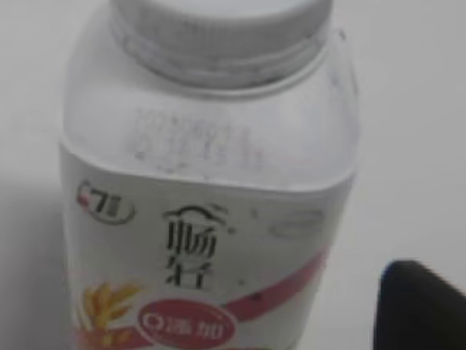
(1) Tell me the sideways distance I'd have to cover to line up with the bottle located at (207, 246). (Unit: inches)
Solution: right by 0.4
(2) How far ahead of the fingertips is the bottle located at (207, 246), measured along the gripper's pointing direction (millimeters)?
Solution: 11
